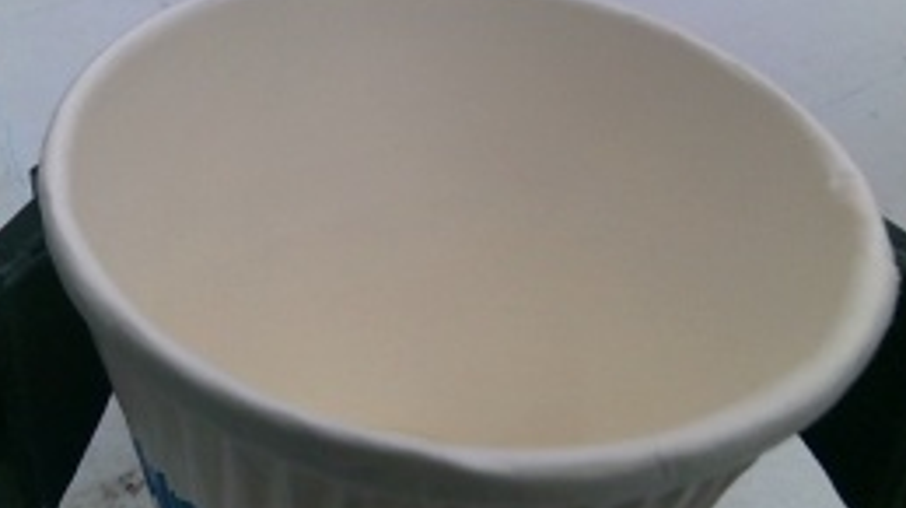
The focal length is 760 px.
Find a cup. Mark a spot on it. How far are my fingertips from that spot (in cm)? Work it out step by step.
Where the fingertips would meet: at (421, 225), depth ~ 11.4 cm
Cup: at (473, 254), depth ~ 10.2 cm
Forward = object depth - fingertip depth = 10.2 - 11.4 = -1.2 cm
Right of the fingertips ~ 0.6 cm
Down from the fingertips ~ 0.3 cm
Total distance = sqrt(forward**2 + right**2 + down**2) = sqrt((-1.2)**2 + 0.6**2 + 0.3**2) = 1.4 cm
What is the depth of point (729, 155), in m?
0.088
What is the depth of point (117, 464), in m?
0.148
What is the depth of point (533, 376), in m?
0.097
